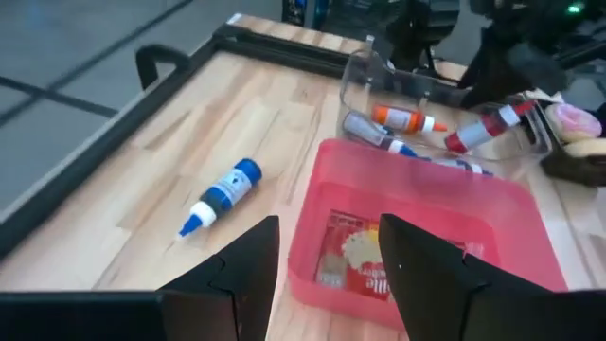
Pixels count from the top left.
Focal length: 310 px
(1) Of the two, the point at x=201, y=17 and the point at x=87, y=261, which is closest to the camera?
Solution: The point at x=87, y=261.
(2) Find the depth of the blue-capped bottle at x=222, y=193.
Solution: ~349 mm.
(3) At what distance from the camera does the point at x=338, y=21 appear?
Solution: ~2478 mm.
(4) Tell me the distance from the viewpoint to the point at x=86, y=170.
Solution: ~377 mm.
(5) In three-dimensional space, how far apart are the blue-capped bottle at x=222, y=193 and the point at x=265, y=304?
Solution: ~280 mm.
